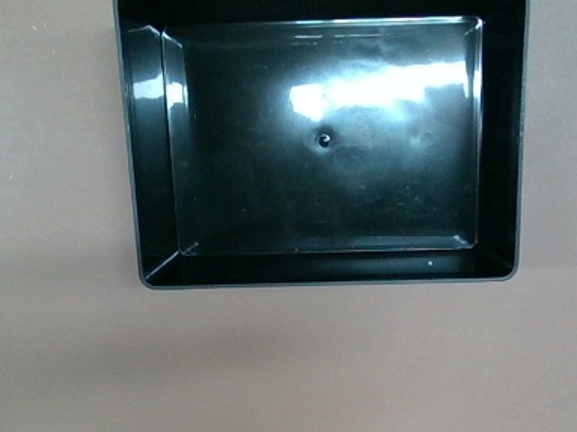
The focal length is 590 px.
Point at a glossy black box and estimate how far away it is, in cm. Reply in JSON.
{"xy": [326, 125], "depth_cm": 56.5}
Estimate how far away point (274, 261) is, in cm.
56.7
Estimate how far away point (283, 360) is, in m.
0.617
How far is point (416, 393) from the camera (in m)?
0.621
